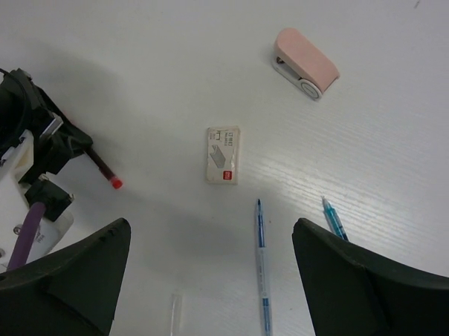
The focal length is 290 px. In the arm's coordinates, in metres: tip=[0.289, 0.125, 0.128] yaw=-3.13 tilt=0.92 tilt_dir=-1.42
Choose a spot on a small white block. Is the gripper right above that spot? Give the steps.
Small white block: at (222, 154)
Going straight down, the gripper lands at: (239, 212)
Error right in the image ~ -0.013 m
Error up in the image ~ 0.056 m
Image right, in the arm's axes = (cos(yaw), sin(yaw)) = (cos(-3.13), sin(-3.13)) = (-1.000, -0.012)
Image up, in the arm's axes = (-sin(yaw), cos(yaw)) = (0.012, -1.000)
Move = error right * image right + error up * image up = -0.013 * (-1.000, -0.012) + 0.056 * (0.012, -1.000) = (0.014, -0.056) m
Target = tip + move = (0.289, 0.125) + (0.014, -0.056) = (0.303, 0.069) m
Length of the move = sqrt(0.014**2 + (-0.056)**2) = 0.058 m
Lined up (within 0.02 m)? 0.058 >= 0.02, so no
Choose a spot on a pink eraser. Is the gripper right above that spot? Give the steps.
Pink eraser: at (305, 63)
Going straight down, the gripper lands at: (239, 212)
Error right in the image ~ 0.064 m
Error up in the image ~ 0.129 m
Image right, in the arm's axes = (cos(yaw), sin(yaw)) = (cos(-3.13), sin(-3.13)) = (-1.000, -0.012)
Image up, in the arm's axes = (-sin(yaw), cos(yaw)) = (0.012, -1.000)
Move = error right * image right + error up * image up = 0.064 * (-1.000, -0.012) + 0.129 * (0.012, -1.000) = (-0.062, -0.130) m
Target = tip + move = (0.289, 0.125) + (-0.062, -0.130) = (0.227, -0.005) m
Length of the move = sqrt((-0.062)**2 + (-0.130)**2) = 0.144 m
Lined up (within 0.02 m)? 0.144 >= 0.02, so no
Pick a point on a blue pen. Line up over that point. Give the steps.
Blue pen: at (262, 274)
Going straight down, the gripper lands at: (239, 212)
Error right in the image ~ 0.021 m
Error up in the image ~ -0.059 m
Image right, in the arm's axes = (cos(yaw), sin(yaw)) = (cos(-3.13), sin(-3.13)) = (-1.000, -0.012)
Image up, in the arm's axes = (-sin(yaw), cos(yaw)) = (0.012, -1.000)
Move = error right * image right + error up * image up = 0.021 * (-1.000, -0.012) + (-0.059) * (0.012, -1.000) = (-0.022, 0.059) m
Target = tip + move = (0.289, 0.125) + (-0.022, 0.059) = (0.267, 0.184) m
Length of the move = sqrt((-0.022)**2 + 0.059**2) = 0.063 m
Lined up already (within 0.02 m)? 0.063 >= 0.02, so no
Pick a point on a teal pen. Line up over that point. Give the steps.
Teal pen: at (334, 219)
Going straight down, the gripper lands at: (239, 212)
Error right in the image ~ 0.087 m
Error up in the image ~ -0.006 m
Image right, in the arm's axes = (cos(yaw), sin(yaw)) = (cos(-3.13), sin(-3.13)) = (-1.000, -0.012)
Image up, in the arm's axes = (-sin(yaw), cos(yaw)) = (0.012, -1.000)
Move = error right * image right + error up * image up = 0.087 * (-1.000, -0.012) + (-0.006) * (0.012, -1.000) = (-0.087, 0.005) m
Target = tip + move = (0.289, 0.125) + (-0.087, 0.005) = (0.202, 0.130) m
Length of the move = sqrt((-0.087)**2 + 0.005**2) = 0.087 m
Lined up already (within 0.02 m)? 0.087 >= 0.02, so no
